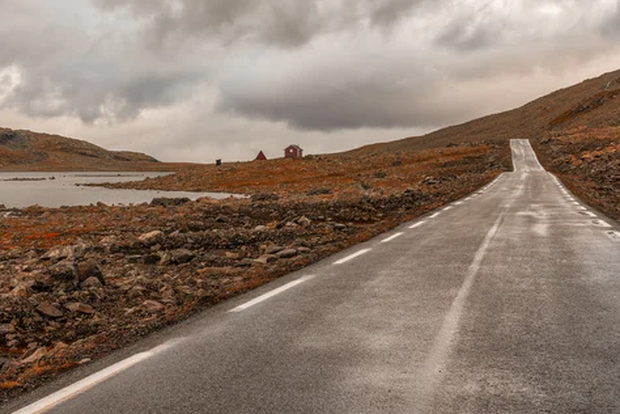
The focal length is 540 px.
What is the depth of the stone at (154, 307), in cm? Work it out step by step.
Opposite edges: (142, 304), (164, 308)
Physical size ≈ 34.2 cm
Apparent size = √((164 - 142)² + (308 - 304)²) = 22 px
Distance from the camera = focal length × physical size / apparent size = 540 × 34.2 / 22 = 839.5 cm
